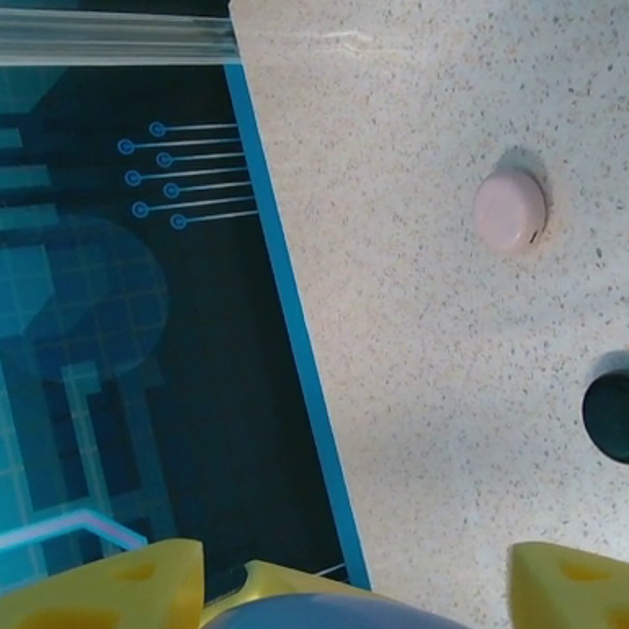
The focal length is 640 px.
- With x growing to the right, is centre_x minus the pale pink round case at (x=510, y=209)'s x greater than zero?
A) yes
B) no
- B) no
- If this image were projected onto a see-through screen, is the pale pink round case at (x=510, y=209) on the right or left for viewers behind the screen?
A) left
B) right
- A) left
